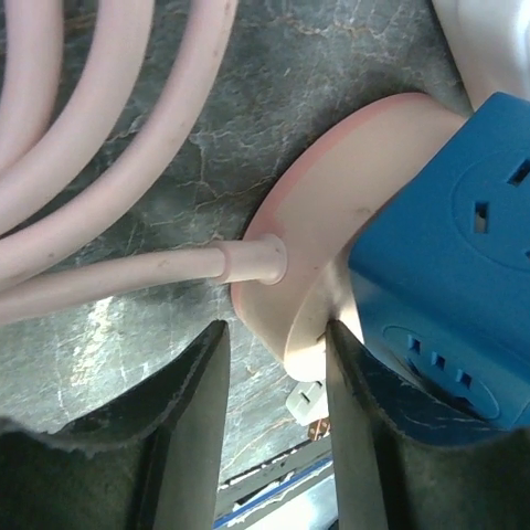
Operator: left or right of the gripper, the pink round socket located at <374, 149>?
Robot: right
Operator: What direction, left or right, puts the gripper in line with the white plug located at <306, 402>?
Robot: right
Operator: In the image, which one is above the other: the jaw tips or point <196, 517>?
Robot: the jaw tips
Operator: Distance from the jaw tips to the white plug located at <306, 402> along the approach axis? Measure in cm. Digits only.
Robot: 2.5
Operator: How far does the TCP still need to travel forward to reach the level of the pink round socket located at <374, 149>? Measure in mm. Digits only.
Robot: 21
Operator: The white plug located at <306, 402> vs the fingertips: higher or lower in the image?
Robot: lower
